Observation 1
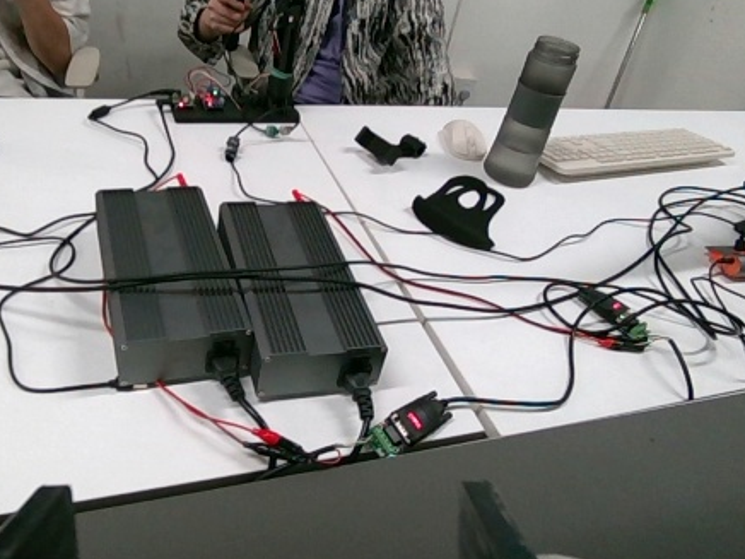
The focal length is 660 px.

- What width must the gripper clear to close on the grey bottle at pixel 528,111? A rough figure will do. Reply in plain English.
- The width of the grey bottle at pixel 528,111 is 69 millimeters.
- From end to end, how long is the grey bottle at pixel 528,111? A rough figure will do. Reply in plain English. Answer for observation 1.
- The estimated length of the grey bottle at pixel 528,111 is 218 millimeters.
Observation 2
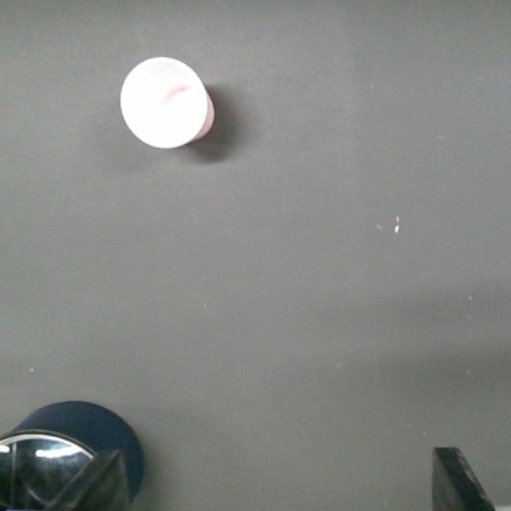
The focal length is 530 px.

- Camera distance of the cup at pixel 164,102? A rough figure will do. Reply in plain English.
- The cup at pixel 164,102 lies at roughly 481 millimeters from the camera.
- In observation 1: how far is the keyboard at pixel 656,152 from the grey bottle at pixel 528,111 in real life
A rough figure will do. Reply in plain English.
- The straight-line distance between the grey bottle at pixel 528,111 and the keyboard at pixel 656,152 is 366 millimeters.
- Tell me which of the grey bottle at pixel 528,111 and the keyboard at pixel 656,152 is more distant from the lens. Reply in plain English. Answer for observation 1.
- Of the grey bottle at pixel 528,111 and the keyboard at pixel 656,152, the more remote from the camera is the keyboard.
